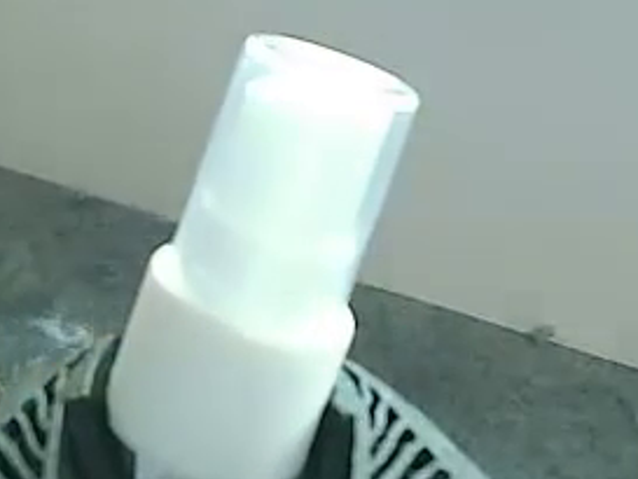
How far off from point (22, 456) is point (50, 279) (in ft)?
1.45

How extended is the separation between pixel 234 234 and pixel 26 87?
49.6 centimetres

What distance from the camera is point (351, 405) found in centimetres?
11.1

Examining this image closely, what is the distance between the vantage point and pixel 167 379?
4.19 inches

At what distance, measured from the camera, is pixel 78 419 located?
4.28 inches

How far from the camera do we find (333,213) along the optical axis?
10.2cm

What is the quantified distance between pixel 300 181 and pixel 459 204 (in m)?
0.43

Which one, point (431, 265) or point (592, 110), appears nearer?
point (592, 110)

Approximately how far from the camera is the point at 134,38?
1.736 feet

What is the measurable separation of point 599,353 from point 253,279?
0.47 metres

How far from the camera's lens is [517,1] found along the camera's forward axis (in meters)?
0.46

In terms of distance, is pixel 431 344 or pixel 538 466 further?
pixel 431 344

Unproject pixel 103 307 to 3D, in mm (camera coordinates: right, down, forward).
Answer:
(-107, 34, 520)

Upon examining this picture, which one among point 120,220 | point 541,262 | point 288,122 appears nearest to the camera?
point 288,122

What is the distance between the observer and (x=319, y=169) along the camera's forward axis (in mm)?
99

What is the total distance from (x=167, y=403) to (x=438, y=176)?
421 mm

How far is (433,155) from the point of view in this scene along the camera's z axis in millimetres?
512

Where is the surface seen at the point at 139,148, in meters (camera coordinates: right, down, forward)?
(-0.098, -0.049, 0.565)

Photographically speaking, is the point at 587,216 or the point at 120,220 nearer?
the point at 587,216

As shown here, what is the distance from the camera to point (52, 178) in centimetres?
59.7

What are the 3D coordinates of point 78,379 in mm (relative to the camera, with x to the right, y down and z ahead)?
(-26, 15, 112)

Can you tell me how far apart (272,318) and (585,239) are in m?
0.43

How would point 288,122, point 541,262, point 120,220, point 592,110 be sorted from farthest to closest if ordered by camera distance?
point 120,220 → point 541,262 → point 592,110 → point 288,122
